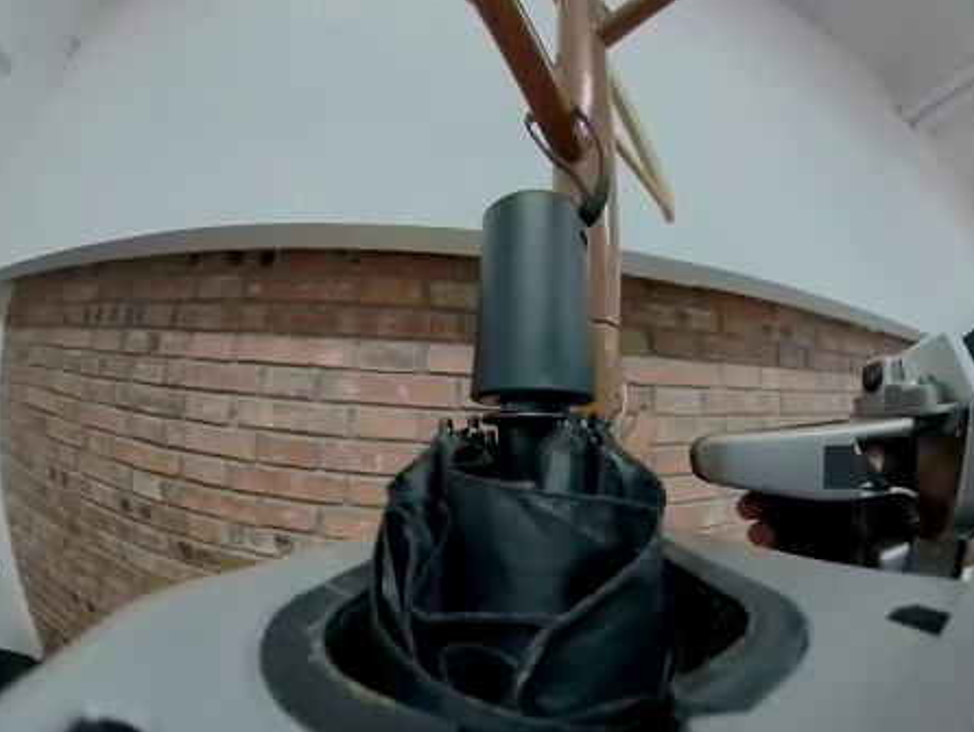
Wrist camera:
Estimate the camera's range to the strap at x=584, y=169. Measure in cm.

13.9cm

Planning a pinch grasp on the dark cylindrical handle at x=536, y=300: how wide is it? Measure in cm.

3.3cm

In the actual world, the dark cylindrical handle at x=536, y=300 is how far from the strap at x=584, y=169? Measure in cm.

8.8cm

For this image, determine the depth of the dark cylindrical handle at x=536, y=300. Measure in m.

0.094m

